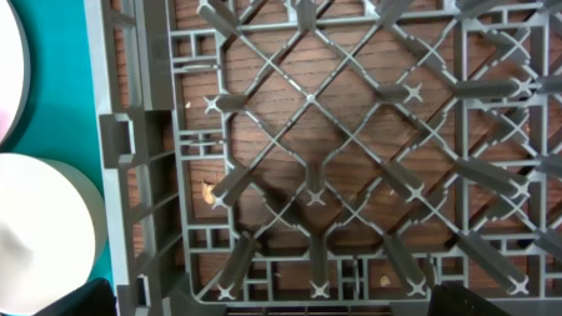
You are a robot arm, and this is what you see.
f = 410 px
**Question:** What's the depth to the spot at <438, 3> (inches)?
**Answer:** about 10.8 in

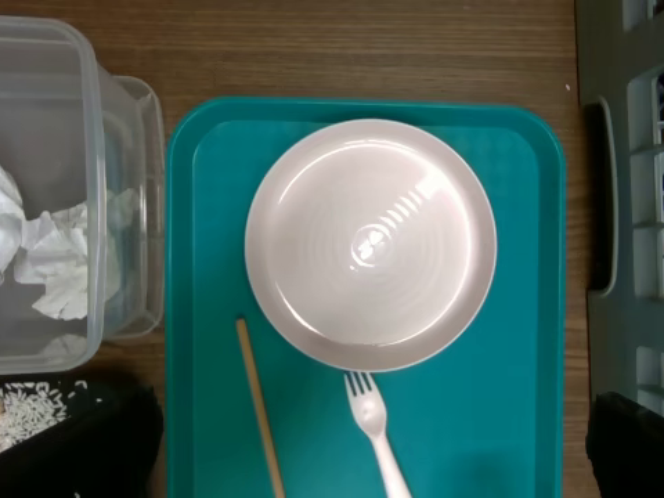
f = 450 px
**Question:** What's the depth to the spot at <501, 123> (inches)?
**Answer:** about 13.6 in

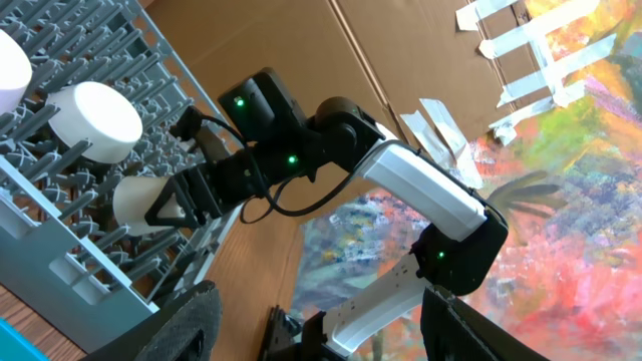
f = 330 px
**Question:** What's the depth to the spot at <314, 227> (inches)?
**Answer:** about 44.5 in

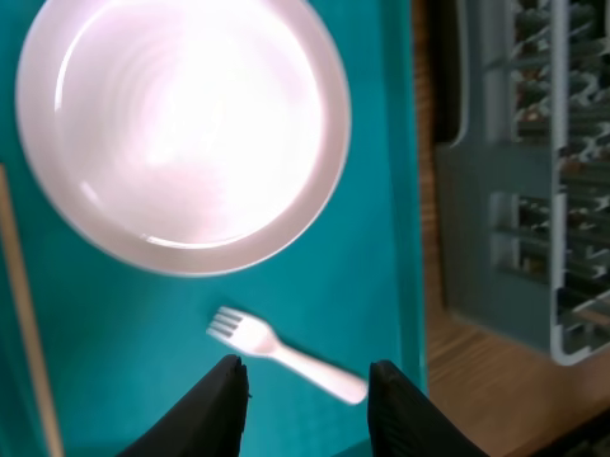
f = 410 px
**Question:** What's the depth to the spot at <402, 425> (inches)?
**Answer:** about 2.6 in

